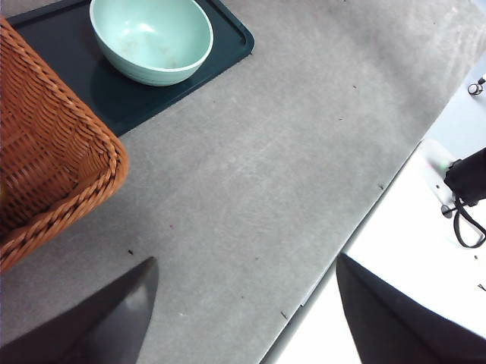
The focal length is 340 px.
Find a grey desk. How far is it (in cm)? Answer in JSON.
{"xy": [250, 167], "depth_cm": 39.4}
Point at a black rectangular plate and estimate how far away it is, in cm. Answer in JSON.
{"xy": [227, 37], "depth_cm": 45.7}
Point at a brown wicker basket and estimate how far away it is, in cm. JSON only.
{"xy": [45, 152], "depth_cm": 30.9}
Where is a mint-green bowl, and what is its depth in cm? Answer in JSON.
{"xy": [152, 42], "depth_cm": 40.5}
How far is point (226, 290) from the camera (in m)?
0.33
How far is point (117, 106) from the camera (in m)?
0.36
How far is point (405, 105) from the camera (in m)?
0.54
